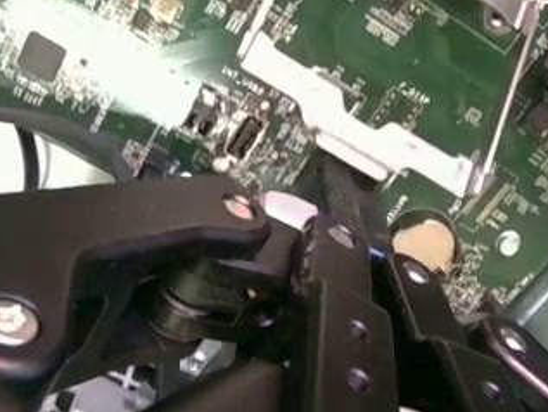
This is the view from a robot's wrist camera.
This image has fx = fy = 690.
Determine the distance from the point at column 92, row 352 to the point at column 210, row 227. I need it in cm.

Straight-line distance, the point at column 92, row 352 to the point at column 210, row 227: 2.5 centimetres.

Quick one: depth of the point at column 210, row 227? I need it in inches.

The point at column 210, row 227 has a depth from the camera of 4.2 inches.

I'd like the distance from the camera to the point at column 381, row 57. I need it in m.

Seen from the camera, the point at column 381, row 57 lies at a depth of 0.191 metres.

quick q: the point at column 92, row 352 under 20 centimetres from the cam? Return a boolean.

True

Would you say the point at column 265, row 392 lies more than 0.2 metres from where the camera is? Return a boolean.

False

